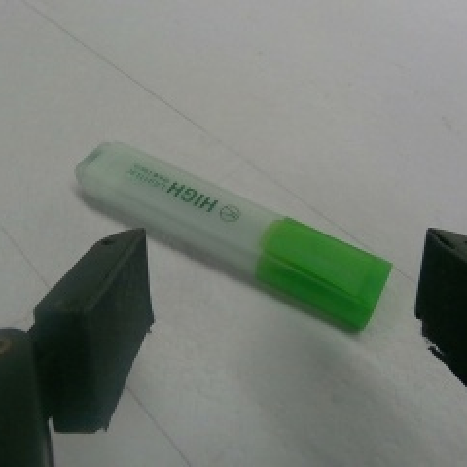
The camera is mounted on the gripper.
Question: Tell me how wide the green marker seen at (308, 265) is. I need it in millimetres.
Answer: 23 millimetres

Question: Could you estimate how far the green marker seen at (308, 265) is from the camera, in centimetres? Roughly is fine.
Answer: 14 centimetres

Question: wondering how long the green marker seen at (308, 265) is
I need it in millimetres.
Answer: 118 millimetres

